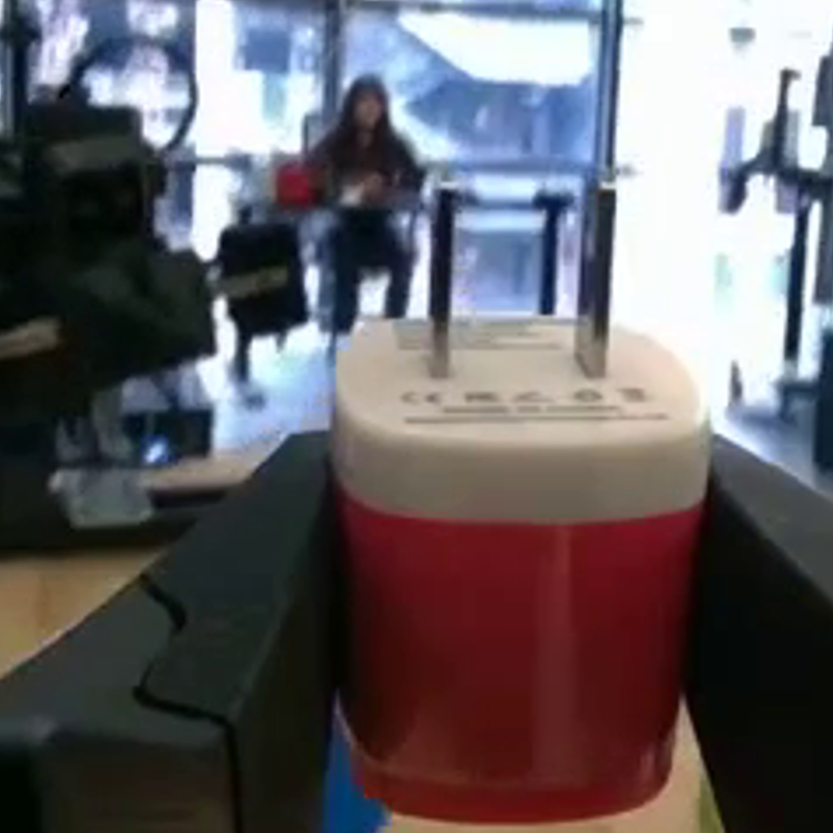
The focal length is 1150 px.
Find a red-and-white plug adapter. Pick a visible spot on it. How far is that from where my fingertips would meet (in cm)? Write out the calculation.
Where the fingertips would meet: pixel (524, 491), depth: about 10.9 cm
Red-and-white plug adapter: pixel (519, 568), depth: about 8.7 cm
Forward = object depth - fingertip depth = 8.7 - 10.9 = -2.2 cm
Right of the fingertips: about -0.2 cm
Down from the fingertips: about 0.2 cm
Distance = sqrt(forward^2 + right^2 + down^2) = sqrt((-2.2)^2 + (-0.2)^2 + 0.2^2) = 2.2 cm
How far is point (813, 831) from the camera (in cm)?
7.4
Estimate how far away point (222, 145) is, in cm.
431.0
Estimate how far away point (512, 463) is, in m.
0.087
